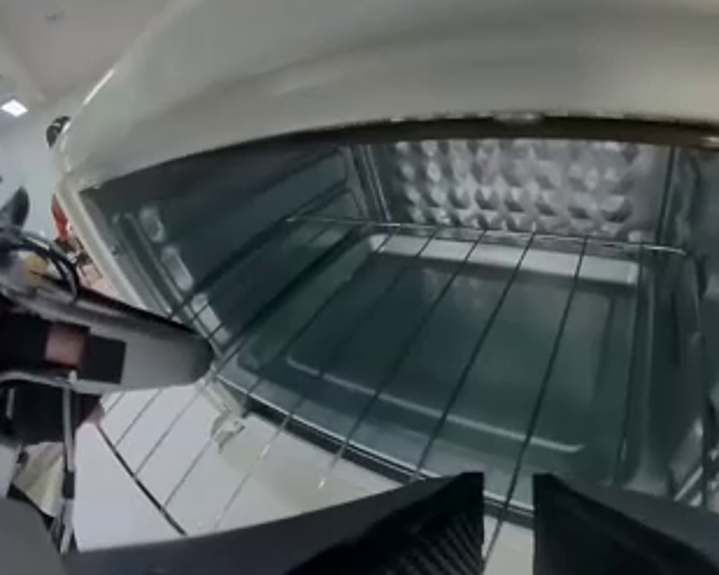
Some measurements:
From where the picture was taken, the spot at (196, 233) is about 269 millimeters away.
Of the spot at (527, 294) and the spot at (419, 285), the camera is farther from the spot at (419, 285).
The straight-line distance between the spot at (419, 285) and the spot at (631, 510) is 272 millimeters.
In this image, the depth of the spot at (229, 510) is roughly 261 millimeters.
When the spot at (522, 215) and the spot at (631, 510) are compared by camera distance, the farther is the spot at (522, 215).
